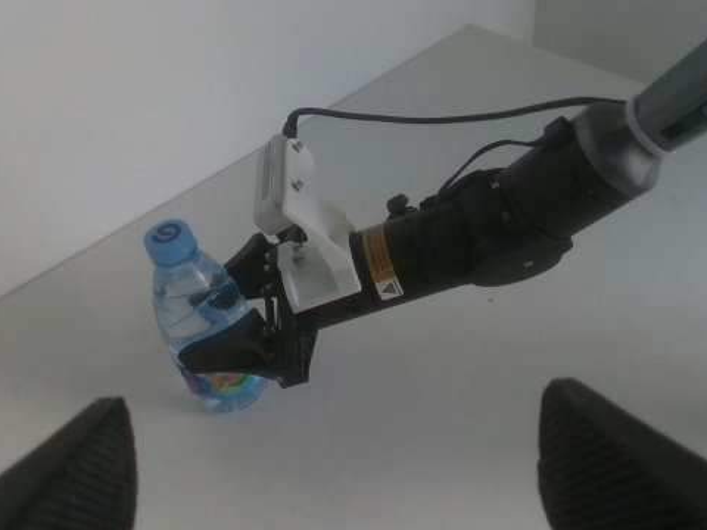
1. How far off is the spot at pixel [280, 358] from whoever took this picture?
45.5 cm
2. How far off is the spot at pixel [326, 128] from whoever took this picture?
80.1 cm
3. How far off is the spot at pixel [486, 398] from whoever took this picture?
51.1 cm
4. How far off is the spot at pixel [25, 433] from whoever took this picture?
53.4 cm
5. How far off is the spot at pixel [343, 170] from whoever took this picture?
73.7 cm
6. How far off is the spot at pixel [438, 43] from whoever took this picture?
90.3 cm
